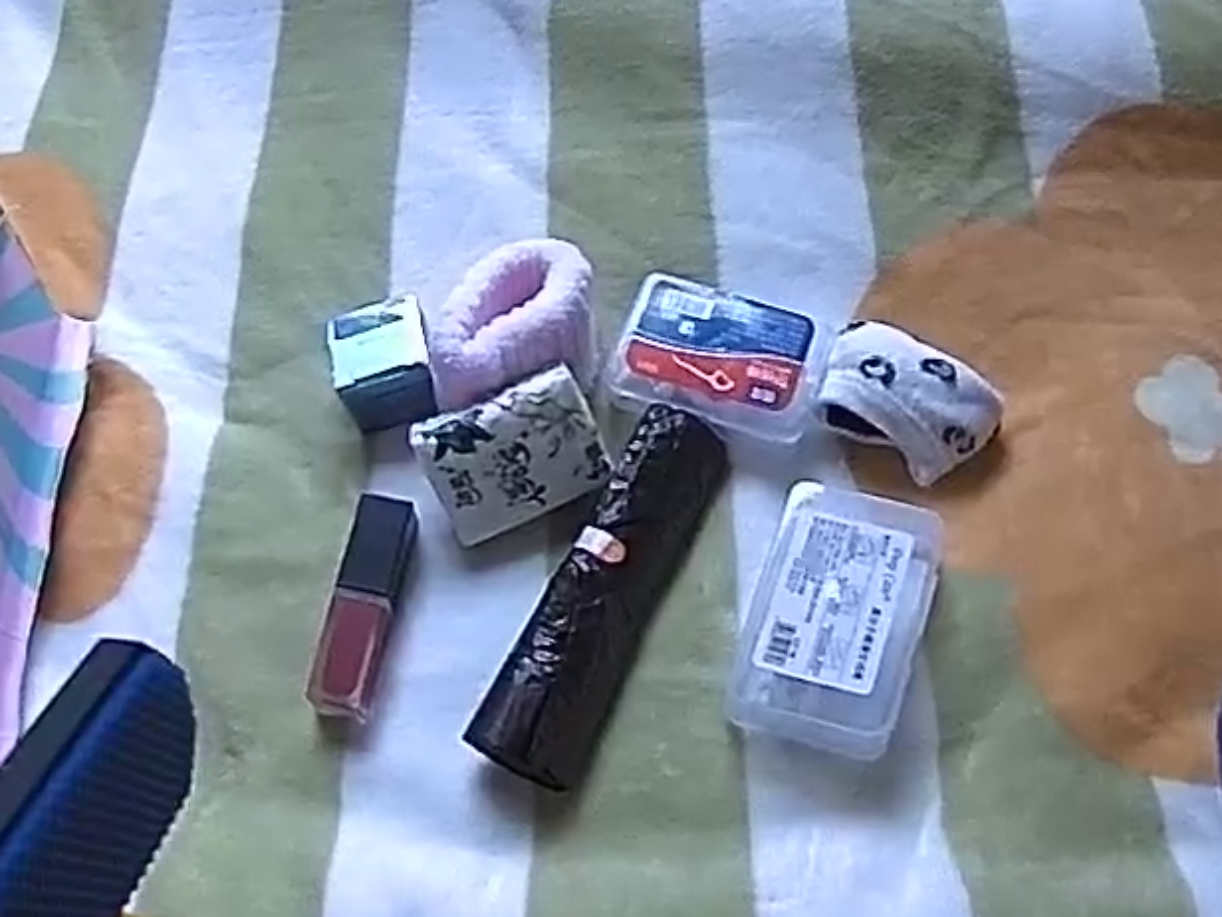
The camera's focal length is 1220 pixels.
Question: If my eyes are on the red lipstick and I'm where the camera is, should I glance left or right to spot the white rolled sock at pixel (913, 399)?
Answer: right

Question: If the robot grabbed the black tube when it meant to grab the white rolled sock at pixel (913, 399), did it err to the left or right?
Answer: left

Question: Reading the image from its top edge downward, does the patterned pouch come before the pink scrunchie?
Answer: no

Question: From the camera's view, which side of the black tube should you push, left or right, to slide it away from the red lipstick?
Answer: left

